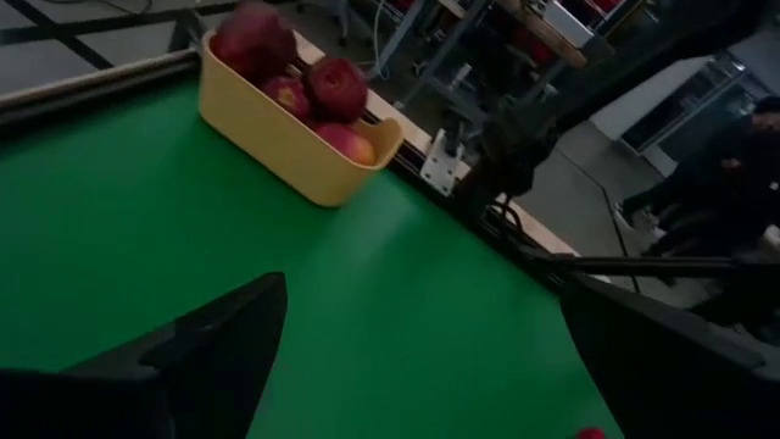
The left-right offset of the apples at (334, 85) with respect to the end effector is seven centimetres left.
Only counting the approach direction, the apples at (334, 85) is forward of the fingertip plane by thirty-three centimetres.
